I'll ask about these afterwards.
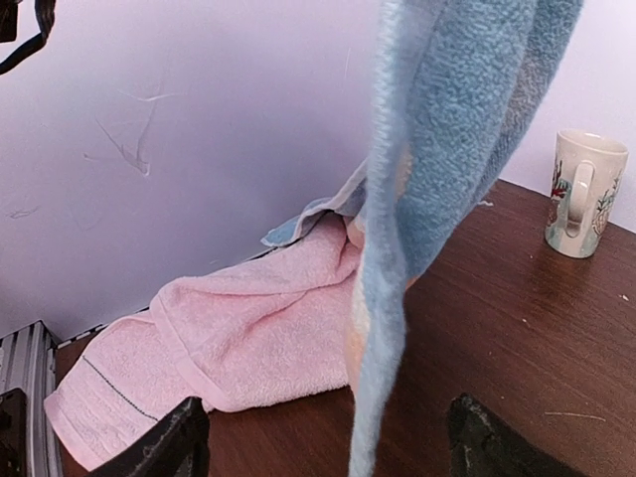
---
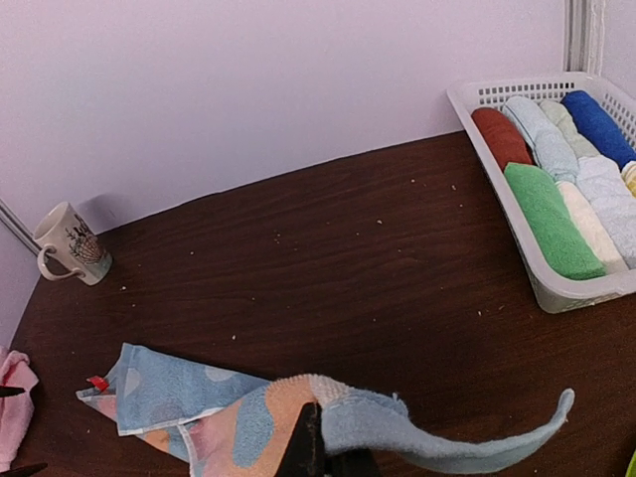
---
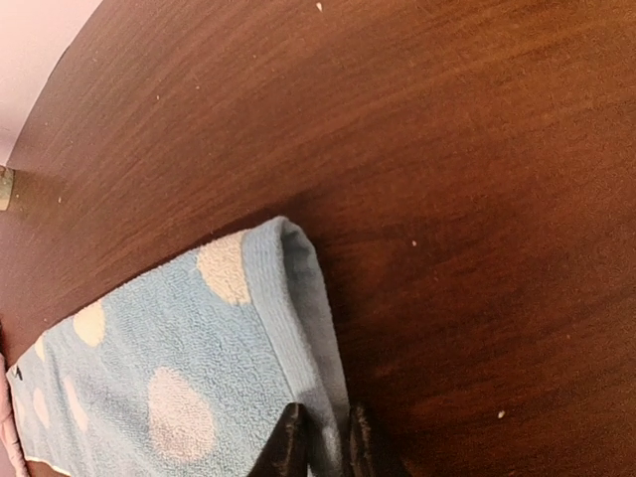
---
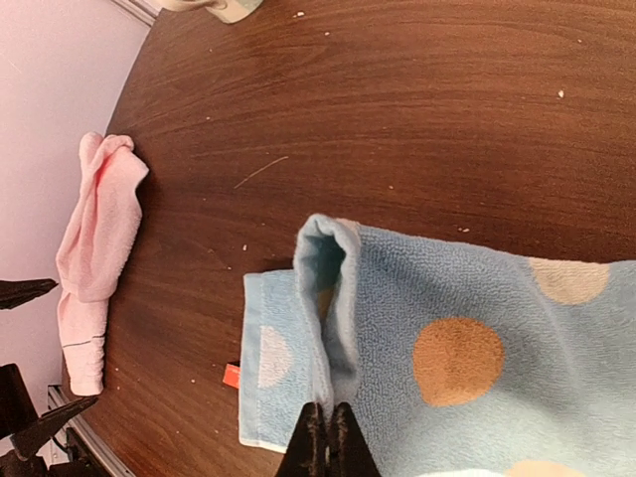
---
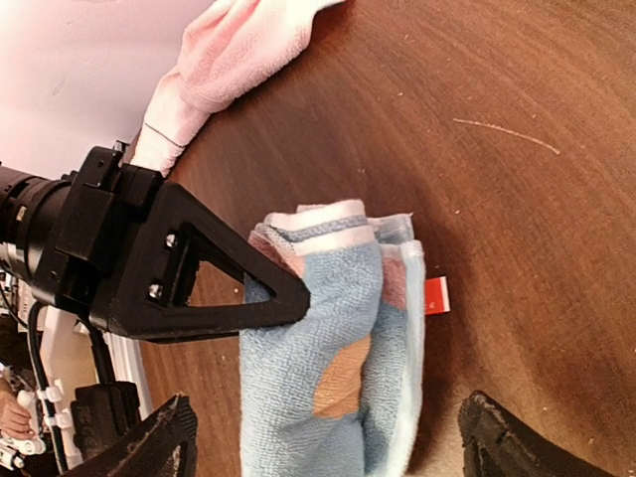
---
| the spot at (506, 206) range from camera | 13 cm |
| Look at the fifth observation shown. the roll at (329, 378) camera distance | 12 cm |
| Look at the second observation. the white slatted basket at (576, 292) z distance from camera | 18 cm |
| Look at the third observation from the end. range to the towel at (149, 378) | 14 cm |
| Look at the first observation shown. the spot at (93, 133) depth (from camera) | 29 cm |
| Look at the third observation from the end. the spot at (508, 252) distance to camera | 8 cm |
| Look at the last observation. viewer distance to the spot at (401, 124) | 17 cm |
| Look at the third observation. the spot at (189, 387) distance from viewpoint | 13 cm |
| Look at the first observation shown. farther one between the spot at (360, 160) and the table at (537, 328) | the spot at (360, 160) |
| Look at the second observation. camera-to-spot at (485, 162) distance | 29 cm |
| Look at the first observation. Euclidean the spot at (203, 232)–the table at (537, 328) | 40 cm |
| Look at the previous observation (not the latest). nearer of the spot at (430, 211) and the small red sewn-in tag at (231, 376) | the spot at (430, 211) |
